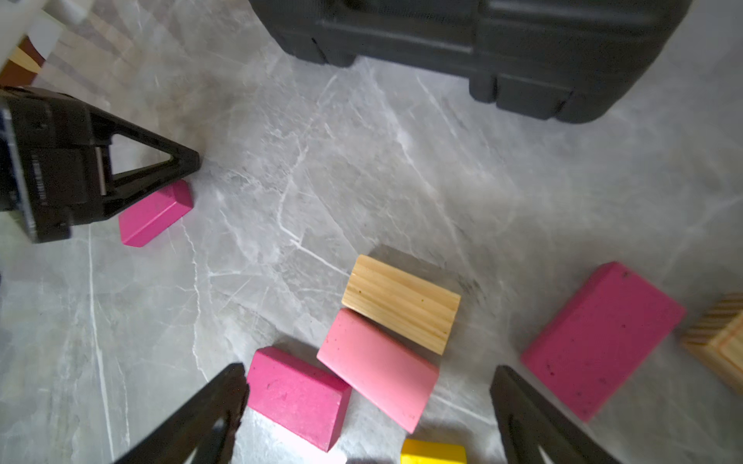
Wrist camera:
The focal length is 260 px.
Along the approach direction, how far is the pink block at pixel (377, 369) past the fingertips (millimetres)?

The fingertips would draw even with the pink block at pixel (377, 369) after a forward move of 30 millimetres.

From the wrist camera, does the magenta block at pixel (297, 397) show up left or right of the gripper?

The lateral correction needed for the magenta block at pixel (297, 397) is to the left.

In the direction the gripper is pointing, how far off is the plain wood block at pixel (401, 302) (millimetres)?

Moving straight along its axis, the tool tip reaches the level of the plain wood block at pixel (401, 302) after 48 millimetres.

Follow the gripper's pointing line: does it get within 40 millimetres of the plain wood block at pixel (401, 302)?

yes

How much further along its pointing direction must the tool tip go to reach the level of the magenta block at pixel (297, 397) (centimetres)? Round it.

Projected onto the approach axis, the distance from the fingertips to the magenta block at pixel (297, 397) comes to 3 centimetres.

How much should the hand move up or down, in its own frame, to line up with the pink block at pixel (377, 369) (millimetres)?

In the gripper frame, the vertical correction needed to align with the pink block at pixel (377, 369) is 35 millimetres down.

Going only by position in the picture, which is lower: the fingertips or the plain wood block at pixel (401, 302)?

The fingertips are lower in the picture.

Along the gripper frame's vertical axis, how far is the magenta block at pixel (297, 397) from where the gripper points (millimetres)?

The up/down move of the end effector in its own frame that lines it up with the magenta block at pixel (297, 397) is 56 millimetres down.

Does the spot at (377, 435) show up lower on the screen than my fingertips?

Yes.

